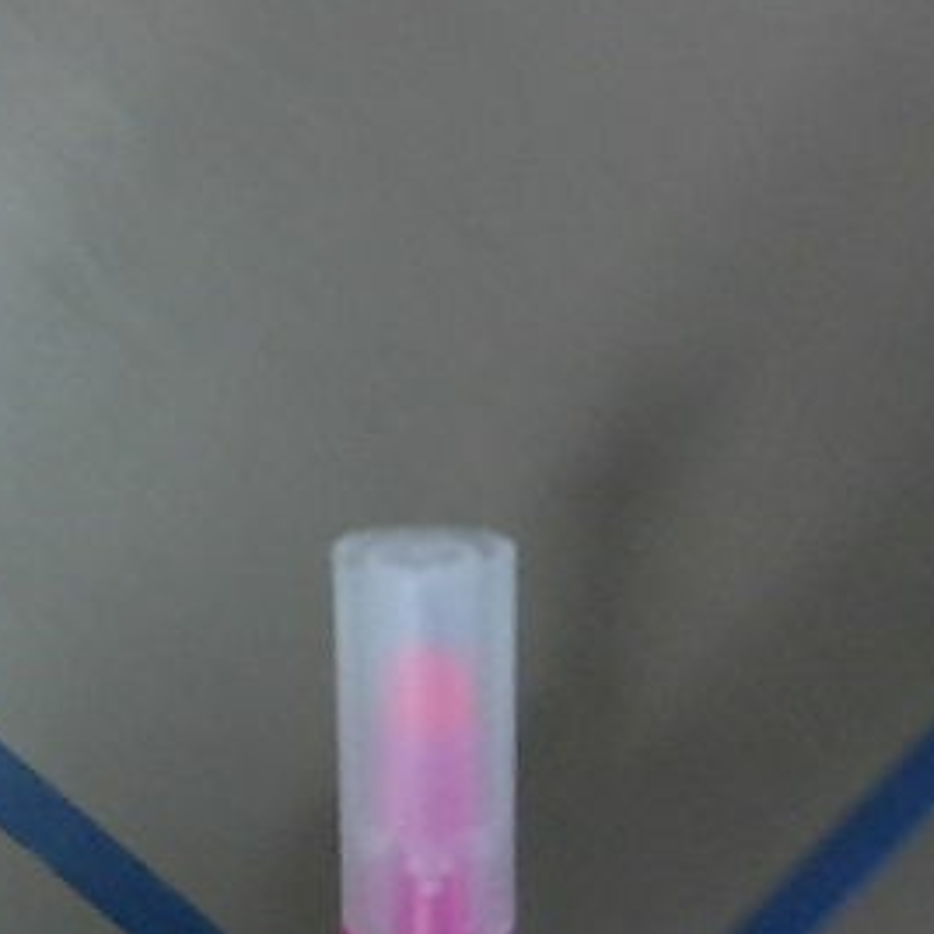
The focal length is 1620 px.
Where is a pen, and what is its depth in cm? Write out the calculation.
Location: (421, 592)
Edges: (344, 914), (512, 914)
Span in the image = 512 - 344 = 168 px
Actual span ≈ 1.5 cm
Distance = focal length × actual span / span in the image = 1620 × 1.5 / 168 = 14.5 cm
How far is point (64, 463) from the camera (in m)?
0.245
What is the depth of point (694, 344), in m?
0.244
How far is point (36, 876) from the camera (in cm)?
24.9
